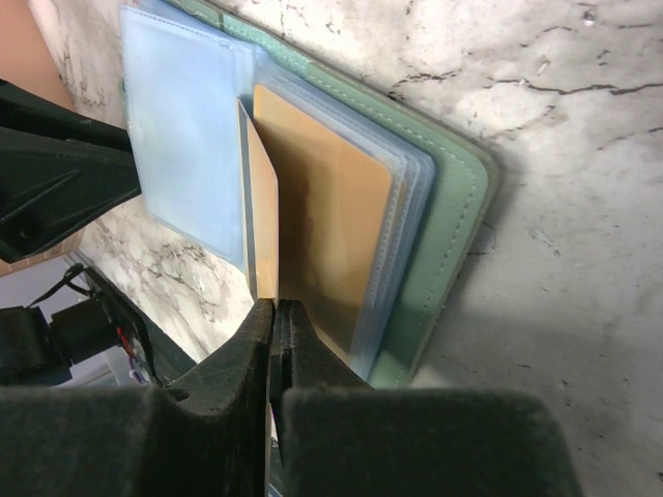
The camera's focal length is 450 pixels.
the credit card at (263, 213) vs the open card holder at (454, 228) farther: credit card
the spot at pixel (262, 196) depth (from camera) (cm): 13.8
the spot at pixel (15, 124) z distance from camera (cm): 19.2
